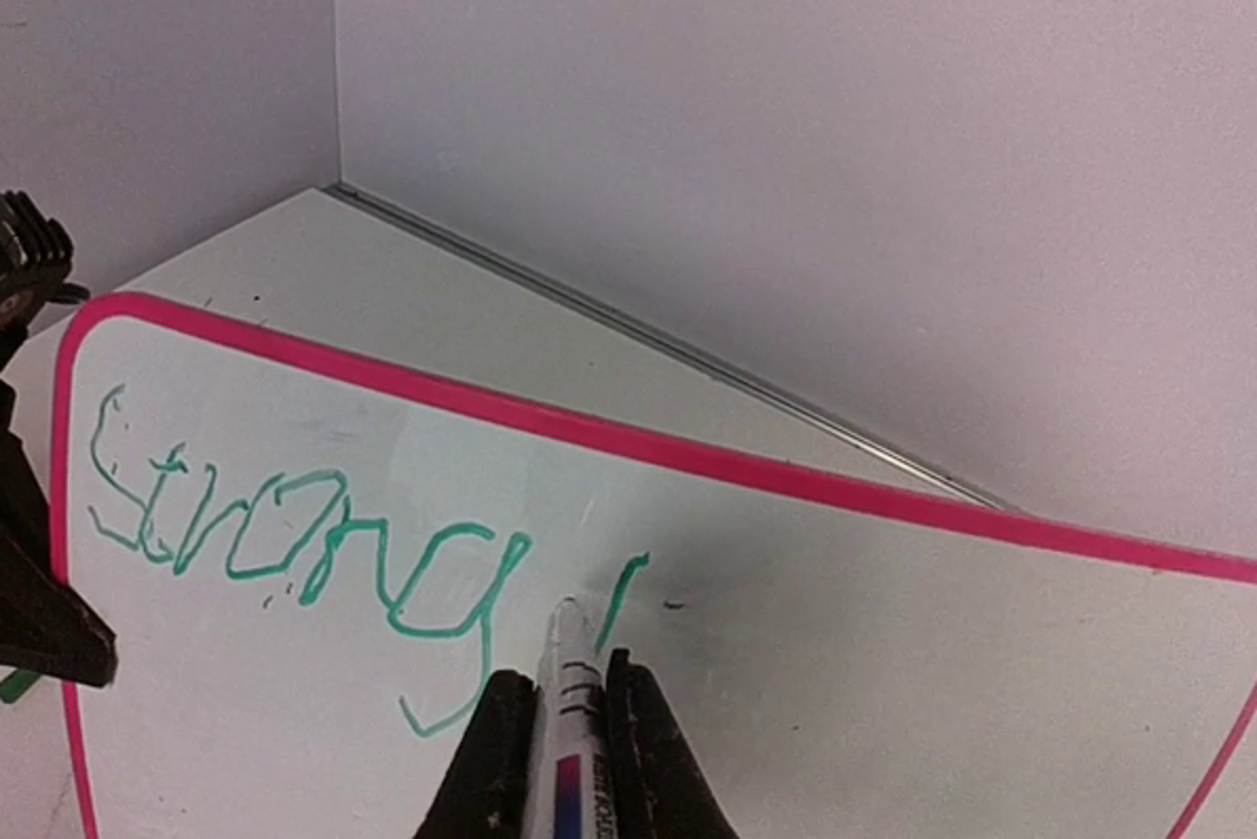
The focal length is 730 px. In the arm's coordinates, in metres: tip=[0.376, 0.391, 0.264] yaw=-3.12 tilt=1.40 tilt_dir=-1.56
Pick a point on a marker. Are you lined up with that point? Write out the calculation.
Marker: at (569, 806)
Spot straight below the gripper: (582, 697)
Gap right in the image: about -0.003 m
Gap up in the image: about -0.023 m
Image right, in the arm's axes = (cos(yaw), sin(yaw)) = (cos(-3.12), sin(-3.12)) = (-1.000, -0.022)
Image up, in the arm's axes = (-sin(yaw), cos(yaw)) = (0.022, -1.000)
Move = gap right * image right + gap up * image up = -0.003 * (-1.000, -0.022) + (-0.023) * (0.022, -1.000) = (0.002, 0.023) m
Goal = tip + move = (0.376, 0.391) + (0.002, 0.023) = (0.378, 0.414) m
Distance to move = sqrt(0.002^2 + 0.023^2) = 0.023 m
Lined up (within 0.02 m)? 0.023 >= 0.02, so no
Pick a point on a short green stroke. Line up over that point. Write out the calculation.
Short green stroke: at (334, 523)
Spot straight below the gripper: (582, 697)
Gap right in the image: about -0.054 m
Gap up in the image: about 0.060 m
Image right, in the arm's axes = (cos(yaw), sin(yaw)) = (cos(-3.12), sin(-3.12)) = (-1.000, -0.022)
Image up, in the arm's axes = (-sin(yaw), cos(yaw)) = (0.022, -1.000)
Move = gap right * image right + gap up * image up = -0.054 * (-1.000, -0.022) + 0.060 * (0.022, -1.000) = (0.055, -0.059) m
Goal = tip + move = (0.376, 0.391) + (0.055, -0.059) = (0.431, 0.332) m
Distance to move = sqrt(0.055^2 + (-0.059)^2) = 0.081 m
Lined up before the move (within 0.02 m)? 0.081 >= 0.02, so no
